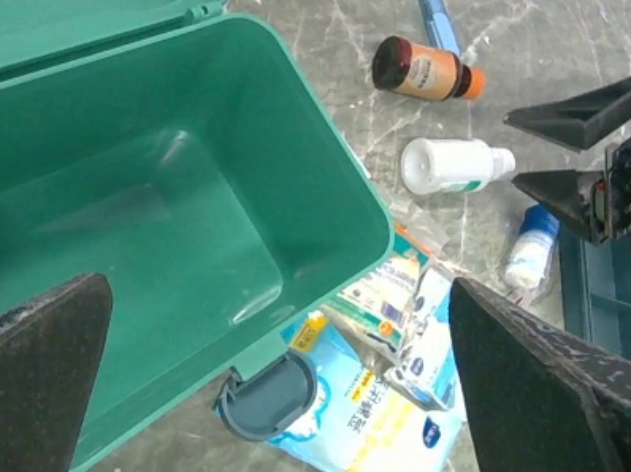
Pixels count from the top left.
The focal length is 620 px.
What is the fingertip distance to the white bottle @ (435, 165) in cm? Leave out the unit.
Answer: 35.5
